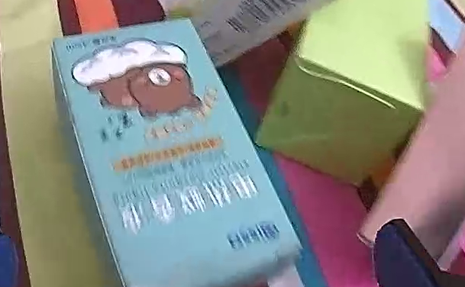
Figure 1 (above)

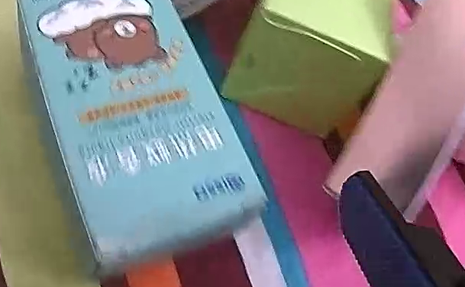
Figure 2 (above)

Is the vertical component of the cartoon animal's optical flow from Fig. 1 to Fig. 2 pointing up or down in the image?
up
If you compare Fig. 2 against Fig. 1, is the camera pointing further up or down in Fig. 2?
down
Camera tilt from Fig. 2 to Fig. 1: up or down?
up
